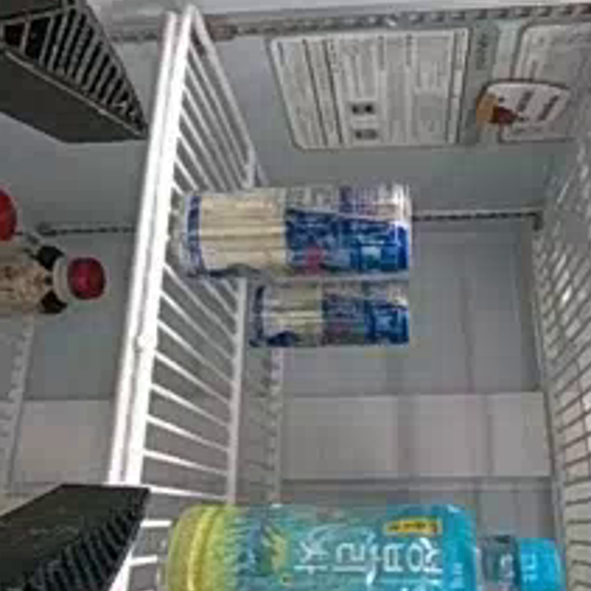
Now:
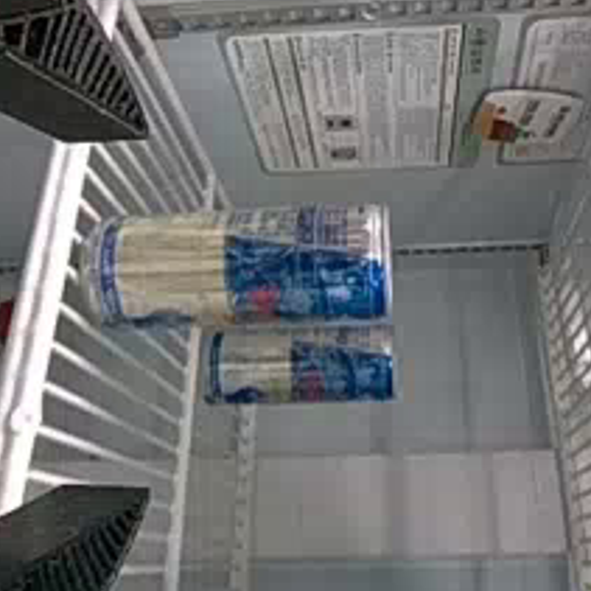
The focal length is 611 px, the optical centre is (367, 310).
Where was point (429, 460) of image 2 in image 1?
[436, 399]
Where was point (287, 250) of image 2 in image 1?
[331, 219]
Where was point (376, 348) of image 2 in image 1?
[393, 300]
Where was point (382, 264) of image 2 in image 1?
[405, 230]
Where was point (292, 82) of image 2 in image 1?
[325, 76]
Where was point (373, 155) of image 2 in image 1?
[392, 135]
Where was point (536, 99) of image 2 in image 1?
[530, 90]
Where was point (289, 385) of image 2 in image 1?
[321, 330]
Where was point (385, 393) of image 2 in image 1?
[400, 338]
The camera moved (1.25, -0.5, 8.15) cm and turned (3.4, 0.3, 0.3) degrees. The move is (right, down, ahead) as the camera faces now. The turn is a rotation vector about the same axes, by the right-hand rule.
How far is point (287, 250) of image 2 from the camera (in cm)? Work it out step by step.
In image 1: (331, 219)
Lens distortion: small
Without the rotation = (331, 219) rotated by (-3.4, -0.3, -0.3) degrees = (328, 256)
Shift in x = 328 - 287 = 41 px
Pixels from centre = 328 - 367 = -39 px
Depth = (focal length * move right - pixels from centre * move ahead) / shift = (611 * 1.25 - (-39) * 8.15) / 41 = (763.75 - (-317.85)) / 41 = 1081.6 / 41 = 26.4 cm
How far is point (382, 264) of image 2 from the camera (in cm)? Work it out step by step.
In image 1: (405, 230)
Lens distortion: small
Without the rotation = (405, 230) rotated by (-3.4, -0.3, -0.3) degrees = (401, 266)
Shift in x = 401 - 382 = 19 px
Pixels from centre = 401 - 367 = 34 px
Depth = (focal length * move right - pixels from centre * move ahead) / shift = (611 * 1.25 - 34 * 8.15) / 19 = (763.75 - 277.1) / 19 = 486.65 / 19 = 25.6 cm
